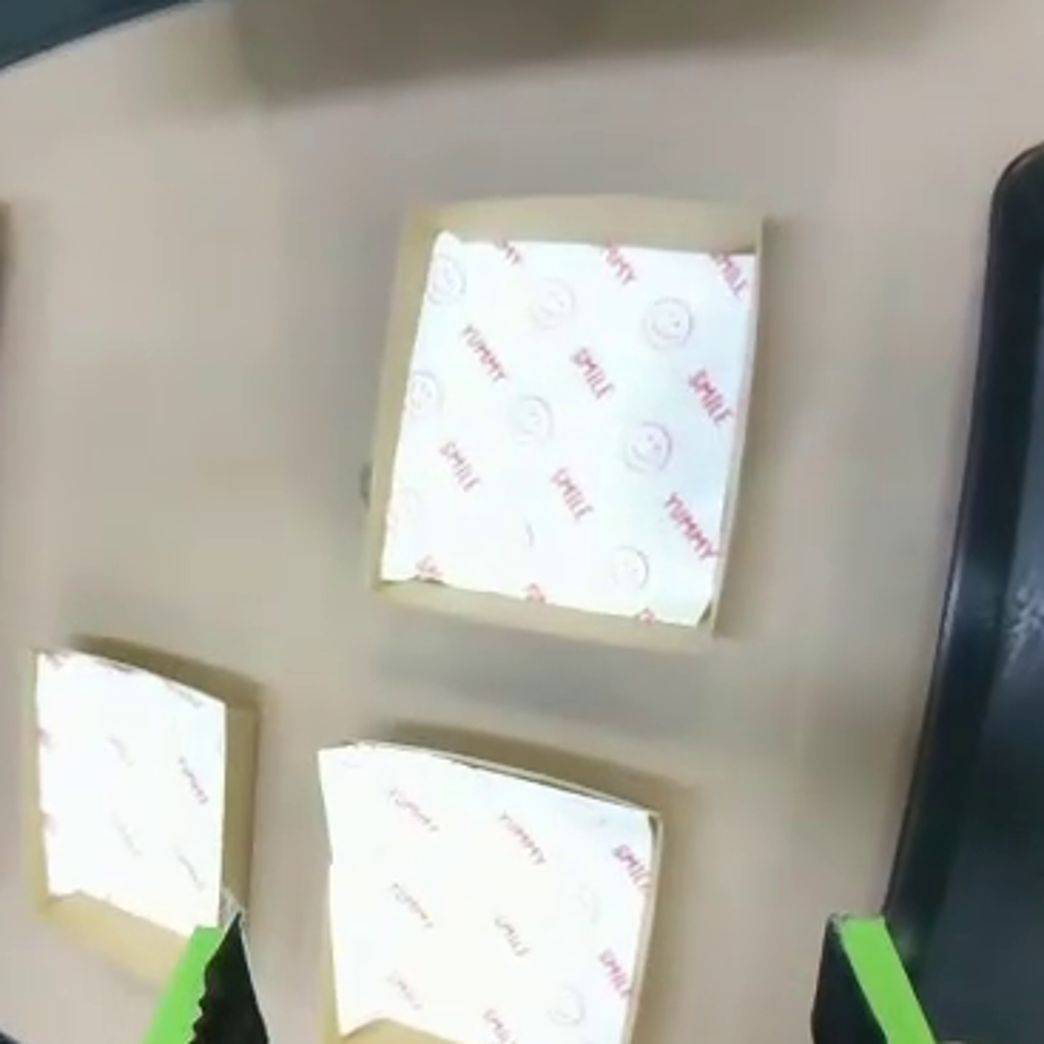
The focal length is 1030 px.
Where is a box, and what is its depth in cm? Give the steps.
Position in the image: (573, 445)
Edges: (537, 631), (588, 201)
Apparent span = sqrt((588 - 537)**2 + (631 - 201)**2) = 433 px
Physical span ~ 16.0 cm
Depth = focal length * physical span / apparent span = 1030 * 16.0 / 433 = 38.1 cm
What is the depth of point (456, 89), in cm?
36.9
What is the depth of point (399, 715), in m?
0.411
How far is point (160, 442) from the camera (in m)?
0.450
